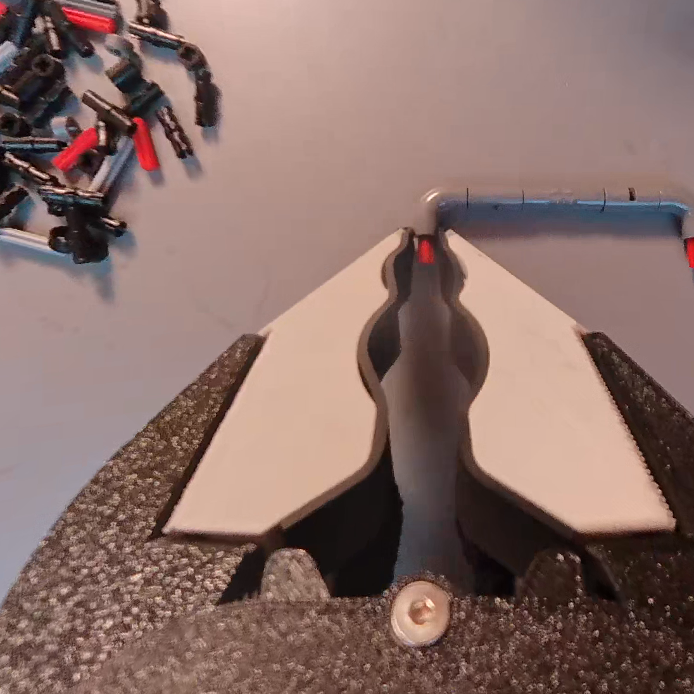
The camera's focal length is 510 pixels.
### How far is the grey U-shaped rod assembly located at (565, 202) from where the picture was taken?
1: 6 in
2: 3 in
1

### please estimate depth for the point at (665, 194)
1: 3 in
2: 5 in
2

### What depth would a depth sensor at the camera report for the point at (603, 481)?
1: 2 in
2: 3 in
2

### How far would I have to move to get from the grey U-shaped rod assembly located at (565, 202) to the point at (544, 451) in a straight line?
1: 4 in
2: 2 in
1

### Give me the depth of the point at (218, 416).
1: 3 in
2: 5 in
1

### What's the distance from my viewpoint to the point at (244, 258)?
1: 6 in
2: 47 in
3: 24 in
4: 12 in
1

